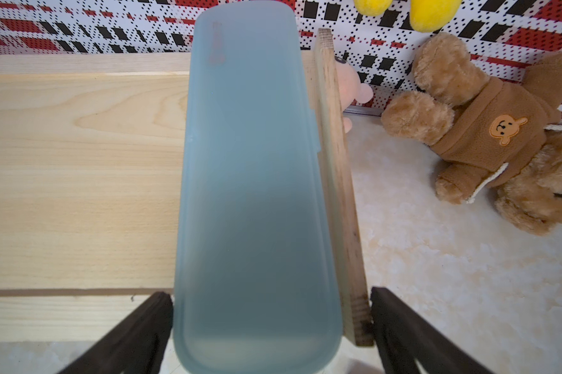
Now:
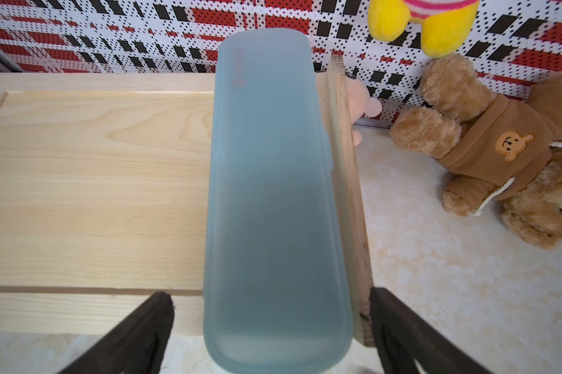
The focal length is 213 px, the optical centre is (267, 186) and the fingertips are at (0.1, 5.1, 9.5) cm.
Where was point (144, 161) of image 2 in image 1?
[114, 148]
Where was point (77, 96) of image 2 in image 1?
[41, 79]
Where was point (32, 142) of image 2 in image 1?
out of view
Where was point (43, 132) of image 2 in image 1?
[1, 119]
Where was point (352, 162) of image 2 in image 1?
[341, 144]
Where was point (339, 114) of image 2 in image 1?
[327, 91]
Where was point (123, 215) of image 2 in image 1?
[89, 208]
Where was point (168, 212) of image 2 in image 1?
[140, 203]
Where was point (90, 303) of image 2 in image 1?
[51, 306]
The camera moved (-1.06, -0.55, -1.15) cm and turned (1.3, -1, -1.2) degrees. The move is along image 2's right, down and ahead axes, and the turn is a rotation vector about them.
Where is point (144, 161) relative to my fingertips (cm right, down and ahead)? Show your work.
Match in image 1: (114, 148)
Lens distortion: small
Without the rotation = (114, 148) rotated by (-1.3, 1, 1.2) degrees = (121, 150)
Shift in x = 121 - 144 = -23 px
Pixels from centre = 121 - 267 = -146 px
Depth = (focal length * move right - pixels from centre * move ahead) / shift = (213 * (-1.06) - (-146) * (-1.15)) / (-23) = (-225.78 - 167.9) / (-23) = -393.68 / (-23) = 17.1 cm
Right of the camera = (x - centre x) * depth / focal length = (144 - 267) * 17.1 / 213 = -9.9 cm
Down from the camera = (y - centre y) * depth / focal length = (161 - 186) * 17.1 / 213 = -2.0 cm
From the fingertips = (right, down, depth) - fingertips = (-9.9, -2.0, 17.1) - (0.1, 5.1, 9.5) = (-10.0, -7.1, 7.6) cm
Would the fingertips close on that exact spot? no
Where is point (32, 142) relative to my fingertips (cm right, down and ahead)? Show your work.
Match in image 1: out of view, so can't triangulate
Depth by eye ~ 17.2 cm
Right of the camera ~ -19.0 cm
Down from the camera ~ -3.3 cm
From the fingertips = (right, down, depth) - fingertips = (-19.0, -3.3, 17.2) - (0.1, 5.1, 9.5) = (-19.1, -8.4, 7.7) cm
Would the fingertips close on that exact spot? no
